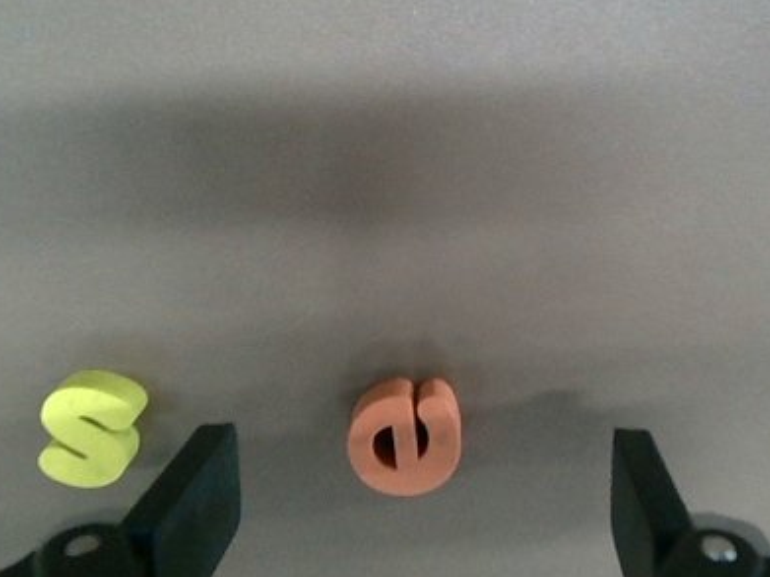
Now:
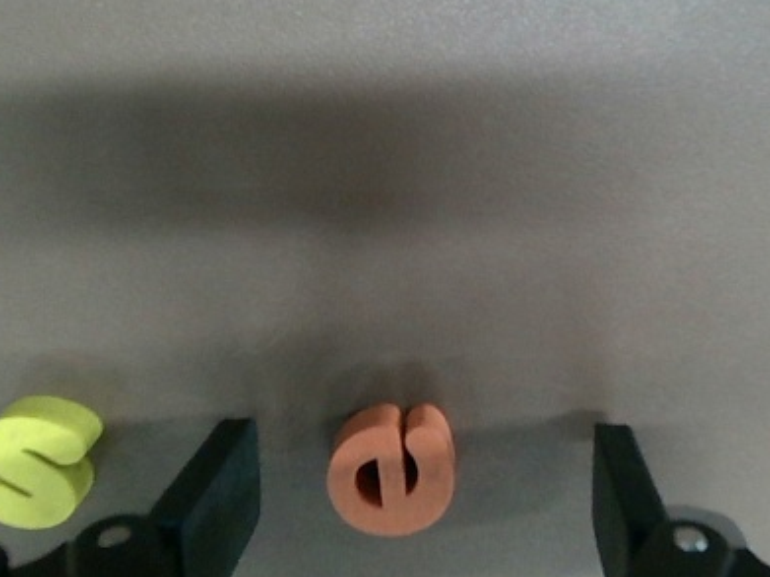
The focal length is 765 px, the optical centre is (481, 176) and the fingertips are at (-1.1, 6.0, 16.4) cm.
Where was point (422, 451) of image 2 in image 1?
[433, 420]
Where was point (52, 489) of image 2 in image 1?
[104, 452]
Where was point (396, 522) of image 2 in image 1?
[410, 483]
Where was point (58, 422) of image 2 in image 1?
[110, 393]
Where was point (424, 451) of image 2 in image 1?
[434, 420]
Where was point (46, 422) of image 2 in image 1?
[100, 392]
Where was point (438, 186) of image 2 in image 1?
[445, 184]
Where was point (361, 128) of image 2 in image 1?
[377, 133]
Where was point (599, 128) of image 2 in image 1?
[588, 133]
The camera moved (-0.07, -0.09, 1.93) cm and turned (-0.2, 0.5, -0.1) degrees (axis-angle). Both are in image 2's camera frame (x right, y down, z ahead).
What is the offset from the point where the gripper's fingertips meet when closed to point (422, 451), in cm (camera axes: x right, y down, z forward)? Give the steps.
In image 1: (433, 420)
Lens distortion: small
Without the rotation = (433, 420) rotated by (0.2, -0.5, 0.1) degrees = (426, 417)
Disparity in y = 417 - 451 = -34 px
Pixels from centre = 417 - 176 = 241 px
Depth = (focal length * move down - pixels from centre * move ahead) / disparity = (765 * (-0.09) - 241 * 1.93) / (-34) = (-68.85 - 465.13) / (-34) = -533.98 / (-34) = 15.7 cm
Right of the camera = (x - centre x) * depth / focal length = (422 - 481) * 15.7 / 765 = -1.2 cm
Down from the camera = (y - centre y) * depth / focal length = (451 - 176) * 15.7 / 765 = 5.6 cm
From the fingertips = (right, down, depth) - fingertips = (-1.2, 5.6, 15.7) - (-1.1, 6.0, 16.4) = (-0.1, -0.4, -0.7) cm
Between the fingers? yes
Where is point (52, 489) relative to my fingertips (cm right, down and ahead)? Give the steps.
In image 1: (104, 452)
Lens distortion: small
Without the rotation = (104, 452) rotated by (0.2, -0.5, 0.1) degrees = (96, 450)
Disparity in x = 96 - 52 = 44 px
Pixels from centre = 96 - 481 = -385 px
Depth = (focal length * move right - pixels from centre * move ahead) / disparity = (765 * (-0.07) - (-385) * 1.93) / 44 = (-53.55 - (-743.05)) / 44 = 689.5 / 44 = 15.7 cm
Right of the camera = (x - centre x) * depth / focal length = (52 - 481) * 15.7 / 765 = -8.8 cm
Down from the camera = (y - centre y) * depth / focal length = (489 - 176) * 15.7 / 765 = 6.4 cm
From the fingertips = (right, down, depth) - fingertips = (-8.8, 6.4, 15.7) - (-1.1, 6.0, 16.4) = (-7.7, 0.4, -0.7) cm
Between the fingers? no
